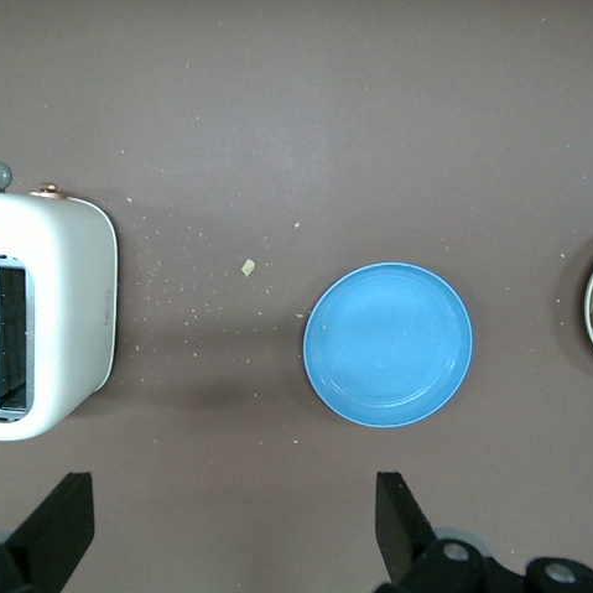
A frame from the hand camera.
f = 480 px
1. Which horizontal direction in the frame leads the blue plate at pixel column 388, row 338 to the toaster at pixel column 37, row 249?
Left.
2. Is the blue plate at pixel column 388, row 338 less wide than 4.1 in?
No.
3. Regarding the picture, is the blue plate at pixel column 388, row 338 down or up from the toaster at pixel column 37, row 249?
Down.
